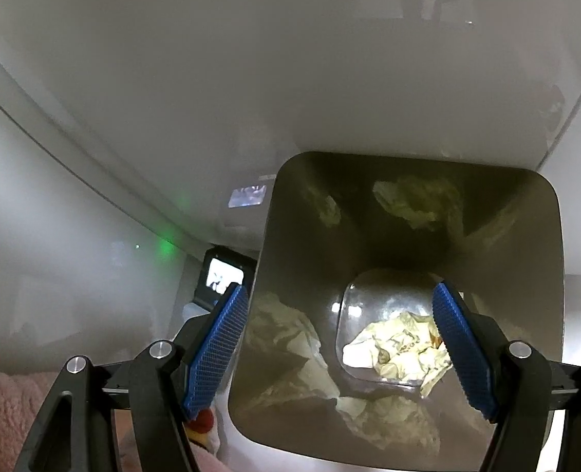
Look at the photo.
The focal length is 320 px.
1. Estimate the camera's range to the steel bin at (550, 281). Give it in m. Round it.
0.14 meters
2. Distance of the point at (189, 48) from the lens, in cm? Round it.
15 centimeters
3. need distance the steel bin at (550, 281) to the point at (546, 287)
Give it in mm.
5 millimeters
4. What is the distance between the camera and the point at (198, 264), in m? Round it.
0.55 meters
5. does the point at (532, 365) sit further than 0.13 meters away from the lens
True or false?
false
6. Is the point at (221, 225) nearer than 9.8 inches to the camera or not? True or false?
false
